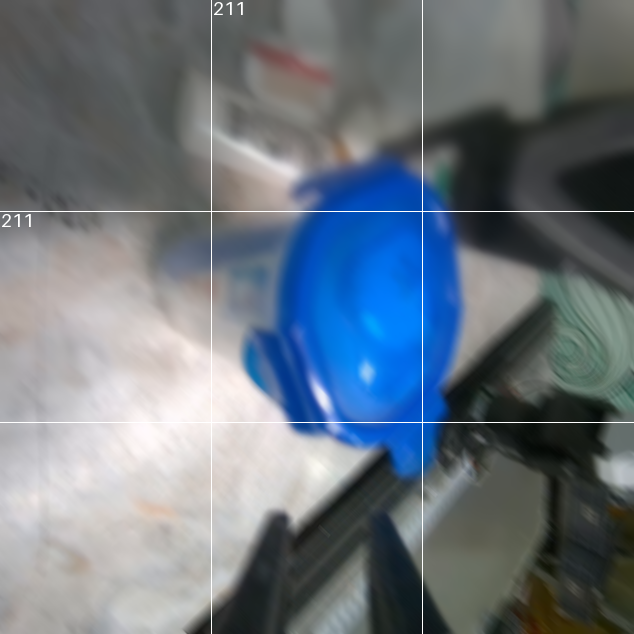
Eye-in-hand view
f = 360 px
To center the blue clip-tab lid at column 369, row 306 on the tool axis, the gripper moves 0.013 metres to the right and 0.043 metres up.
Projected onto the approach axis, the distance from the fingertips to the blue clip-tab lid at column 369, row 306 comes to 0.039 metres.
